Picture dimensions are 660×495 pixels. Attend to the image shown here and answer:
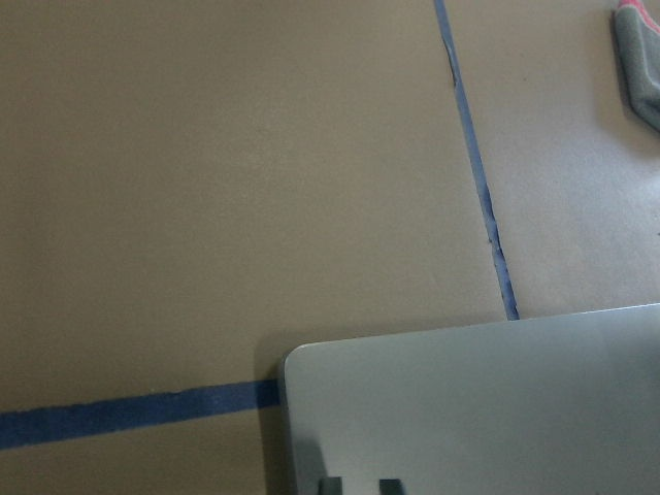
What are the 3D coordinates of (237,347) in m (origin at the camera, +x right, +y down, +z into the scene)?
(-0.034, 0.036, 0.176)

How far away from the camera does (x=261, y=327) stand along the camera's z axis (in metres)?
0.183

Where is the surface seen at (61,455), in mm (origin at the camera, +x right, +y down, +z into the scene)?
(-79, 60, 141)

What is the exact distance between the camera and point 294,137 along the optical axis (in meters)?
0.217

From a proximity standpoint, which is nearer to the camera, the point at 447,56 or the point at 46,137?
the point at 46,137

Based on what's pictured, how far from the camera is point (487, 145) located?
0.291m

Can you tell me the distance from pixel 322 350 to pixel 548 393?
137mm

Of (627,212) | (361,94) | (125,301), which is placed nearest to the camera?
(125,301)

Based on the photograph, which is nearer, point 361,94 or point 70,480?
point 70,480

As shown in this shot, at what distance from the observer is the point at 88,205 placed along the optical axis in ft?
0.535

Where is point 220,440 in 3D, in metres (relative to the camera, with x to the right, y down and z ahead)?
(-0.038, 0.065, 0.164)

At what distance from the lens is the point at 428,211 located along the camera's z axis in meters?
0.249

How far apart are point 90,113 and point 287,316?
104mm

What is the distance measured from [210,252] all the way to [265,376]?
2.01 inches

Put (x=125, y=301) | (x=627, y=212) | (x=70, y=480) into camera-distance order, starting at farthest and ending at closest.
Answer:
(x=627, y=212) → (x=125, y=301) → (x=70, y=480)

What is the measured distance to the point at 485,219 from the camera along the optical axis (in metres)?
0.271

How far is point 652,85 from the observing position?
0.405 metres

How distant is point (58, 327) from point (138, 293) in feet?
0.085

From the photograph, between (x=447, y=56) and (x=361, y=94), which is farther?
(x=447, y=56)

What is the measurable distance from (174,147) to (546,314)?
0.219 m

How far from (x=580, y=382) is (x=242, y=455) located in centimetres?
19.5

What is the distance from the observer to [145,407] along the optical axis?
15.5 centimetres

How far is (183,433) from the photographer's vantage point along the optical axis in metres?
0.159
